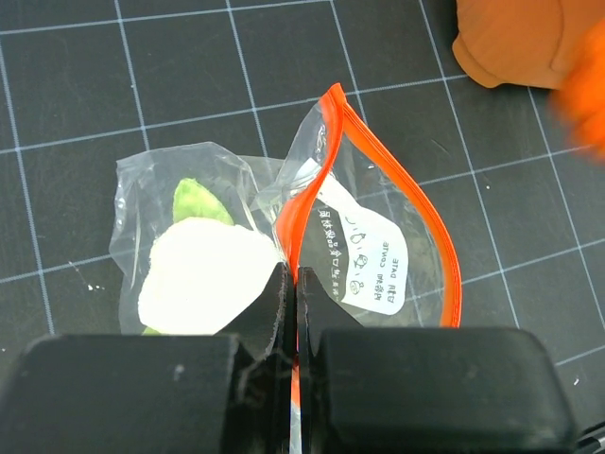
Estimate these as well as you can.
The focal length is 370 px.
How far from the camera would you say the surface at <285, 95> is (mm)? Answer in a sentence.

From the viewpoint of this photo, the surface at <285, 95> is 366 mm away.

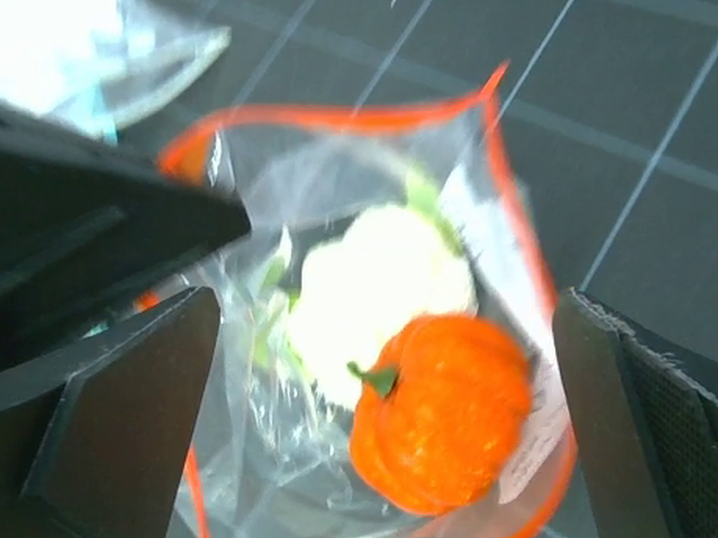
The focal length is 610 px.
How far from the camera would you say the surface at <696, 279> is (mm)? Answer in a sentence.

From the viewpoint of this photo, the surface at <696, 279> is 326 mm away.

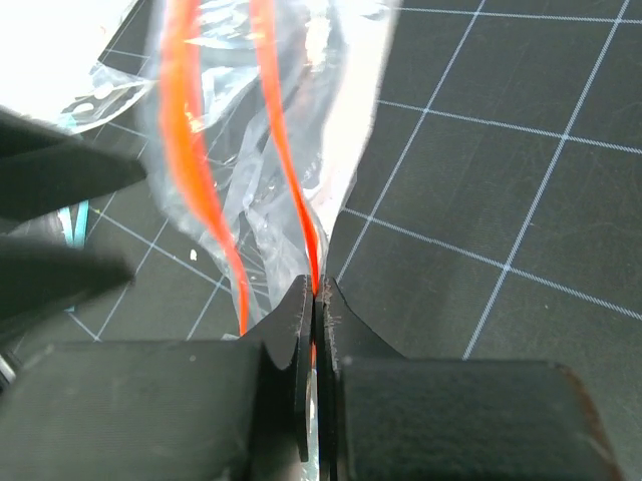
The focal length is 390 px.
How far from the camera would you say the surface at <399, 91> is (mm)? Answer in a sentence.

From the viewpoint of this photo, the surface at <399, 91> is 354 mm away.

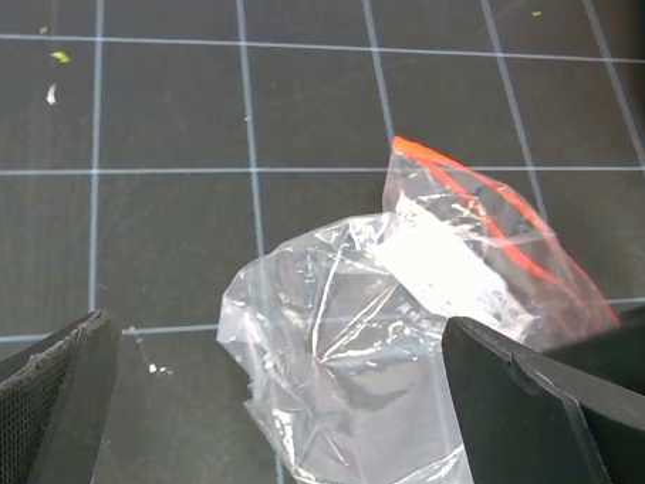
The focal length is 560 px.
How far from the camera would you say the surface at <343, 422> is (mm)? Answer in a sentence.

From the viewpoint of this photo, the surface at <343, 422> is 323 mm away.

